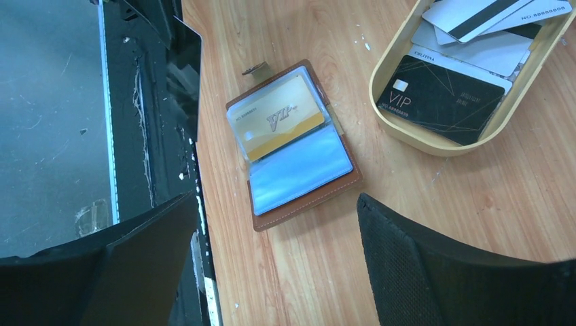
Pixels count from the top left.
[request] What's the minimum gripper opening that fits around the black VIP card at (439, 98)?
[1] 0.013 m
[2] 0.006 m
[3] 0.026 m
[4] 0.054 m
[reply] 4
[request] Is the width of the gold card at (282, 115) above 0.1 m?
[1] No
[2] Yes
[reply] 1
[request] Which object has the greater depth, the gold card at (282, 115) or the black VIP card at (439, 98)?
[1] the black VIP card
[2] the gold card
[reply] 2
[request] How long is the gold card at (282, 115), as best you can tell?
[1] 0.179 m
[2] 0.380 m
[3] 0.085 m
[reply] 3
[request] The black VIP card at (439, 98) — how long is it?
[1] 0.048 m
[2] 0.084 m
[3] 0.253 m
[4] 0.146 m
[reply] 2
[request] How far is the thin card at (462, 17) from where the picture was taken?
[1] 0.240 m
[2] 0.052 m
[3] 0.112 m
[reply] 1
